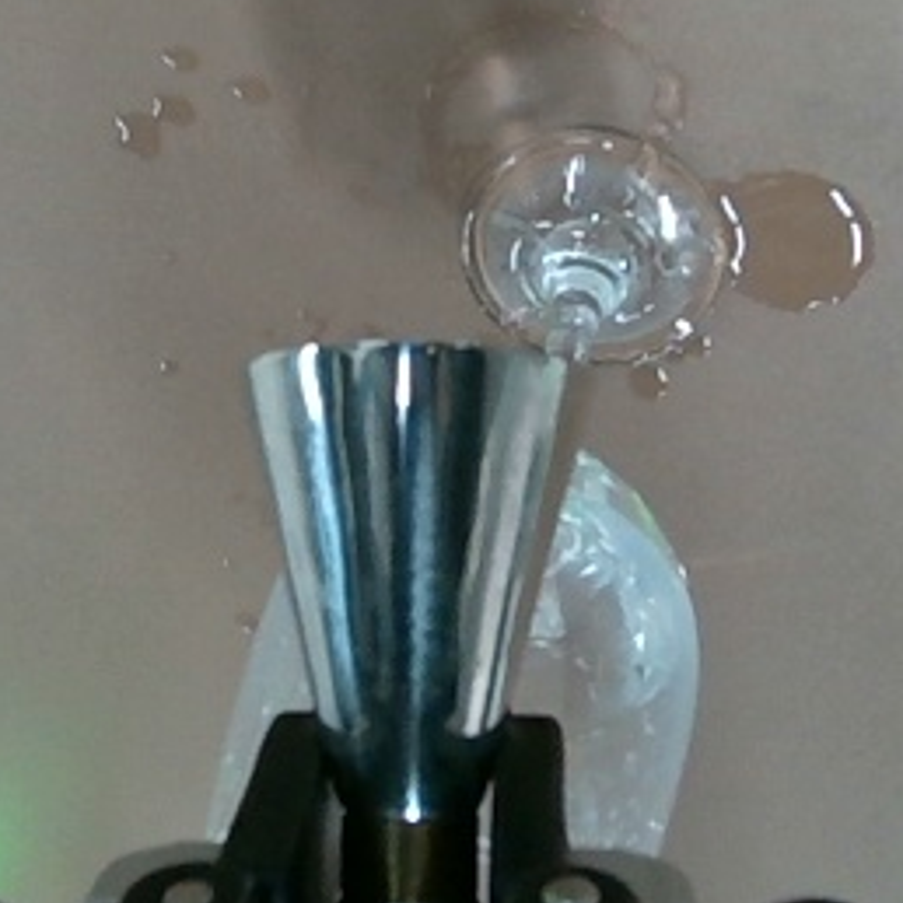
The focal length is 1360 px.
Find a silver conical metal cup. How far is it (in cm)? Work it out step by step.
Pixel: (411, 453)
Endpoints: (409, 344), (409, 820)
Size in the image = 820 - 344 = 476 px
Actual size ~ 5.1 cm
Distance from the camera = focal length * actual size / size in the image = 1360 * 5.1 / 476 = 14.6 cm
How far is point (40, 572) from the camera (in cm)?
47.1
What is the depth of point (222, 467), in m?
0.423
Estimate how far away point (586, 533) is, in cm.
24.7
